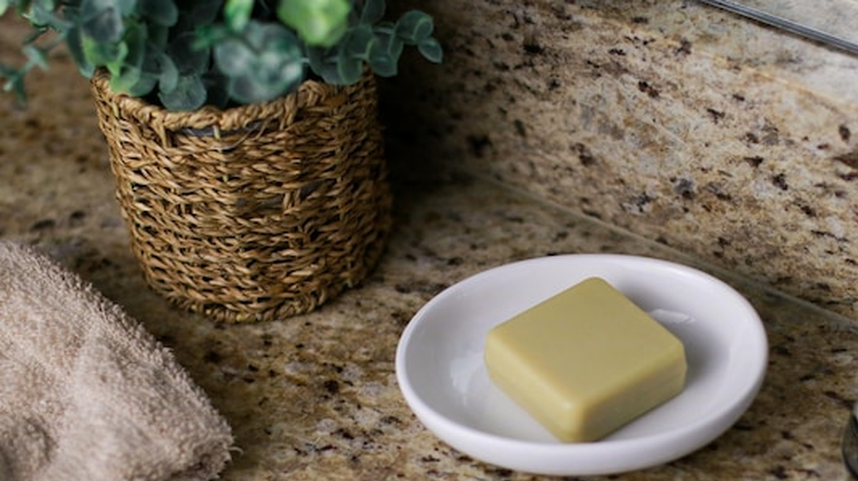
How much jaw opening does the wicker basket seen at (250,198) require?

10.6 centimeters.

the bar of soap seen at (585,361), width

6.0 centimeters.

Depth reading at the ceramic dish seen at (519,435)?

71.7 centimeters.

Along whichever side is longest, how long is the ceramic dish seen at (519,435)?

14.1 centimeters.

